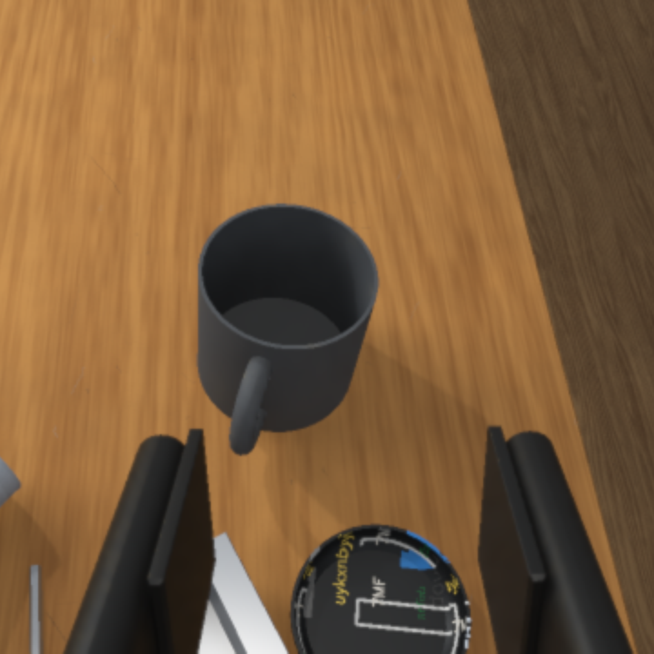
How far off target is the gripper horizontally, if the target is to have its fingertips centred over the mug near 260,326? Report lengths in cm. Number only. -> 17
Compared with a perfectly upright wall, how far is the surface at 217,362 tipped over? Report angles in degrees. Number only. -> 0
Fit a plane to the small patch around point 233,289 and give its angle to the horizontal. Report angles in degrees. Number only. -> 90
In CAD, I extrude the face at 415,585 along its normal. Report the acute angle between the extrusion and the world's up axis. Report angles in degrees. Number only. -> 0
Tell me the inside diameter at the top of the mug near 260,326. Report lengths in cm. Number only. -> 7
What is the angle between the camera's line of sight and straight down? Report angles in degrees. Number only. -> 34
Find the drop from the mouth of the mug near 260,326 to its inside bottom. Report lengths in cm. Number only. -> 7
